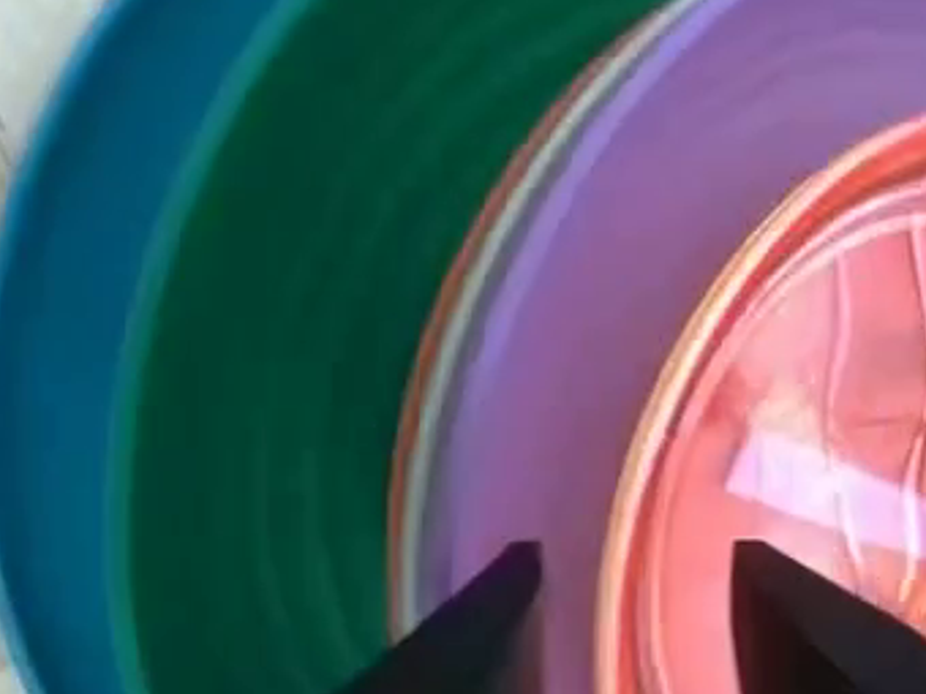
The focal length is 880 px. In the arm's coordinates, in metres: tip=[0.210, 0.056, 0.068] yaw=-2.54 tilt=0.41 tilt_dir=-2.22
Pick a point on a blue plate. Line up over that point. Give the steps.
Blue plate: at (175, 25)
Spot straight below the gripper: (590, 520)
Gap right in the picture ≈ -0.049 m
Gap up in the picture ≈ 0.074 m
Picture right, in the arm's axes = (cos(yaw), sin(yaw)) = (cos(-2.54), sin(-2.54)) = (-0.824, -0.566)
Picture up, in the arm's axes = (-sin(yaw), cos(yaw)) = (0.566, -0.824)
Move = gap right × picture right + gap up × picture up = -0.049 × (-0.824, -0.566) + 0.074 × (0.566, -0.824) = (0.082, -0.033) m
Goal = tip + move = (0.210, 0.056) + (0.082, -0.033) = (0.292, 0.023) m
Distance to move = √(0.082² + (-0.033)²) = 0.088 m
Lined up to begin with (within 0.02 m)? 0.088 ≥ 0.02, so no
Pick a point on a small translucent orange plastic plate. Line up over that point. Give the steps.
Small translucent orange plastic plate: at (908, 420)
Spot straight below the gripper: (590, 520)
Gap right in the picture ≈ 0.068 m
Gap up in the picture ≈ 0.007 m
Picture right, in the arm's axes = (cos(yaw), sin(yaw)) = (cos(-2.54), sin(-2.54)) = (-0.824, -0.566)
Picture up, in the arm's axes = (-sin(yaw), cos(yaw)) = (0.566, -0.824)
Move = gap right × picture right + gap up × picture up = 0.068 × (-0.824, -0.566) + 0.007 × (0.566, -0.824) = (-0.052, -0.044) m
Goal = tip + move = (0.210, 0.056) + (-0.052, -0.044) = (0.158, 0.012) m
Distance to move = √((-0.052)² + (-0.044)²) = 0.068 m
Lined up to begin with (within 0.02 m)? 0.068 ≥ 0.02, so no
